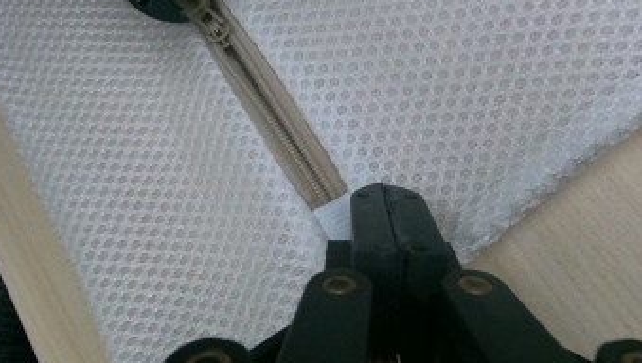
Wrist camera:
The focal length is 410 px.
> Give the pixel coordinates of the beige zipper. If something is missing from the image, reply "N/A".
(273, 112)
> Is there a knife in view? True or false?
false
